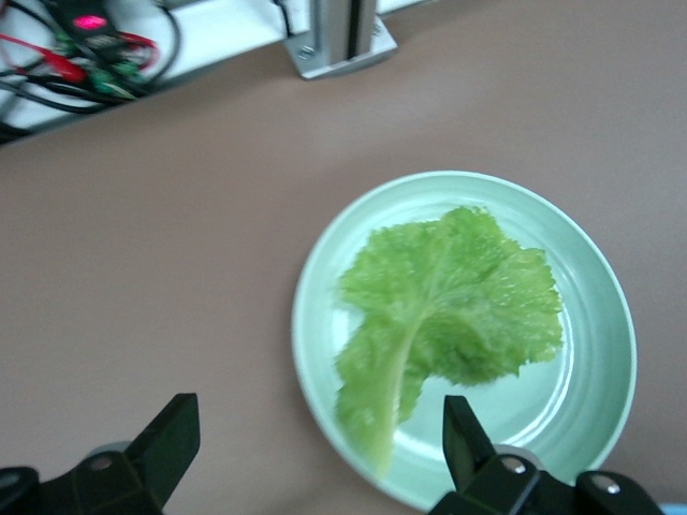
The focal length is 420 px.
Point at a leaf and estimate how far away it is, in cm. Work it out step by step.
Pixel: (446, 311)
Edge pixels: (340, 378), (531, 248)
Size in the image = √((531 - 340)² + (378 - 248)²) = 231 px
Real size ≈ 14.2 cm
Depth = focal length · real size / size in the image = 420 · 14.2 / 231 = 25.8 cm
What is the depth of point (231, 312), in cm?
26.2
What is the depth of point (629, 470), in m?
0.243
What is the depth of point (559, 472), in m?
0.222
